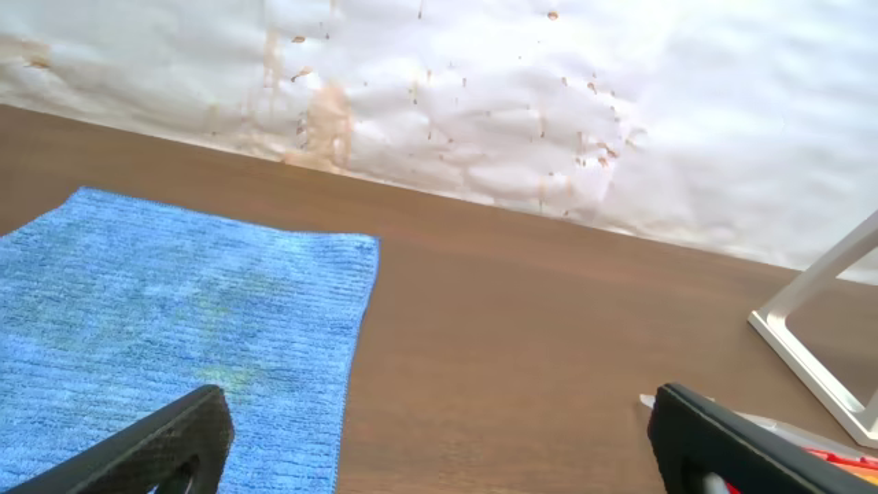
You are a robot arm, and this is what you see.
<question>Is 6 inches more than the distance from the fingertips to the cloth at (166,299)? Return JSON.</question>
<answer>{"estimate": false}</answer>
